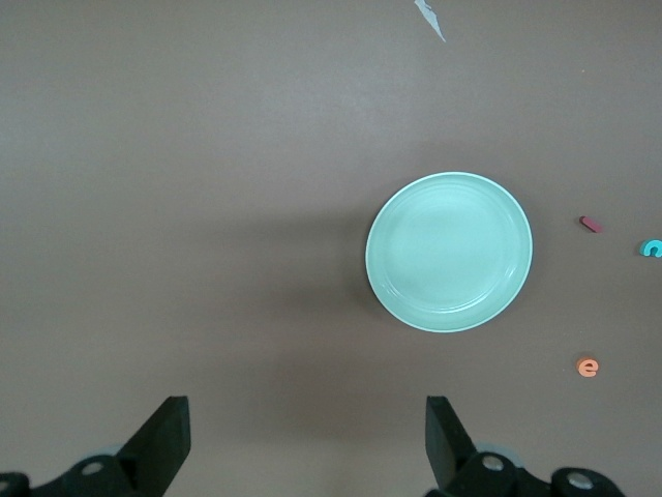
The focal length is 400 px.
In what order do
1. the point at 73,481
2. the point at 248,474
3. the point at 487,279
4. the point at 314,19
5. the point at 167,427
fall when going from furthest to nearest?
the point at 248,474, the point at 487,279, the point at 314,19, the point at 167,427, the point at 73,481

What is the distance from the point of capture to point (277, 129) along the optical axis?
0.470 metres

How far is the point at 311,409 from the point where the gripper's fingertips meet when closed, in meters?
0.424

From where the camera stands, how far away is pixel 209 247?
506mm

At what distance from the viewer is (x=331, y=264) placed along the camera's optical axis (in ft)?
1.665

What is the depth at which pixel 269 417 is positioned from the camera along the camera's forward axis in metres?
0.563

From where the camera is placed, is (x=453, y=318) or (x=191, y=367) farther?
(x=191, y=367)

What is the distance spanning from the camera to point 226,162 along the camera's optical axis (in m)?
0.480

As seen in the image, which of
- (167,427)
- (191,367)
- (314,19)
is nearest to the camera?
(167,427)

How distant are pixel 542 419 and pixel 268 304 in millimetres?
411

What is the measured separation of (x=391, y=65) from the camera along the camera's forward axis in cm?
45.0

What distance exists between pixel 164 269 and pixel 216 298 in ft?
0.247

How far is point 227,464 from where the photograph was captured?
58.3 cm

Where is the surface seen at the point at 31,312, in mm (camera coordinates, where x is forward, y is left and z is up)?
(534, 407, -79)

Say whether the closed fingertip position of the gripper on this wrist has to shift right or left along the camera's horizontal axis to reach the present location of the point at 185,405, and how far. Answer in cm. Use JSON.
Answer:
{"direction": "left", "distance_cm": 4.6}

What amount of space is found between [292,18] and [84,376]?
540mm

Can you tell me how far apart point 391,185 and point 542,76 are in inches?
8.15

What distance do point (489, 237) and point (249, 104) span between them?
1.071 feet

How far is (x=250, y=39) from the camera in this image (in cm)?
44.7

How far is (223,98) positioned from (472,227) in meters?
0.330

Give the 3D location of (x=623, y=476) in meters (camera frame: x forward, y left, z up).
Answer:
(0.572, -0.415, -0.321)

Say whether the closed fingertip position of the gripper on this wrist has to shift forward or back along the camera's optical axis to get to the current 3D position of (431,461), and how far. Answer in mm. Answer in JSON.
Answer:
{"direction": "back", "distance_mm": 22}

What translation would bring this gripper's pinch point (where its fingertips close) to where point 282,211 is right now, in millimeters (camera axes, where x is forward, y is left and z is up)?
(329, 53, 113)

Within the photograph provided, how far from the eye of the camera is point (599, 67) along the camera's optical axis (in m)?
0.444

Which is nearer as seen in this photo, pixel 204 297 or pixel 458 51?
pixel 458 51

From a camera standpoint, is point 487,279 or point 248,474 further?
point 248,474

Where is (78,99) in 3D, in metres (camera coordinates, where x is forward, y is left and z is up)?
(0.467, 0.301, 0.180)
